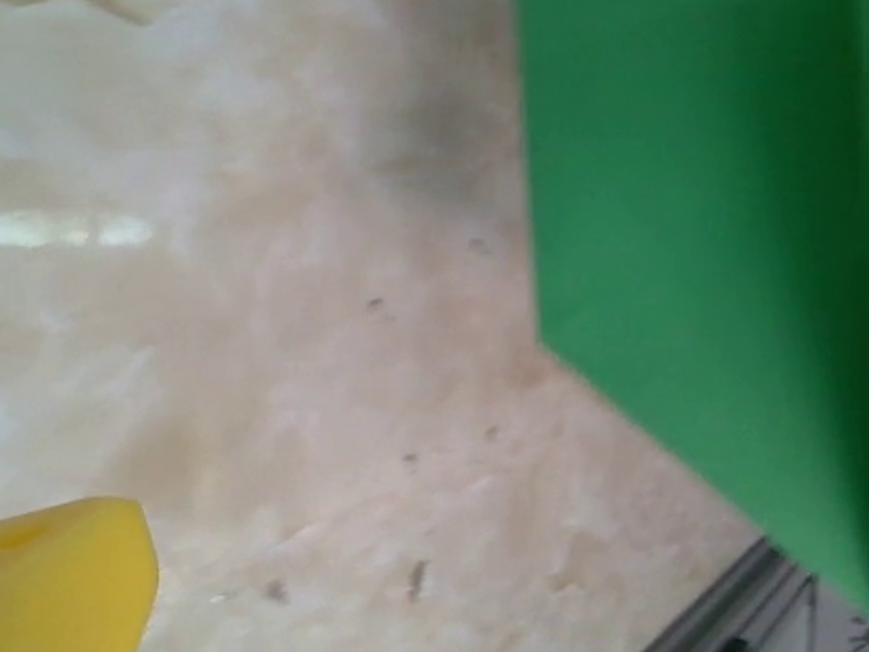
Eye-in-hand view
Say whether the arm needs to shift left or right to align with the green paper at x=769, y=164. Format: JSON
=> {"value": "right"}
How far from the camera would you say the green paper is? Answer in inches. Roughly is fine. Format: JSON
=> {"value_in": 8}
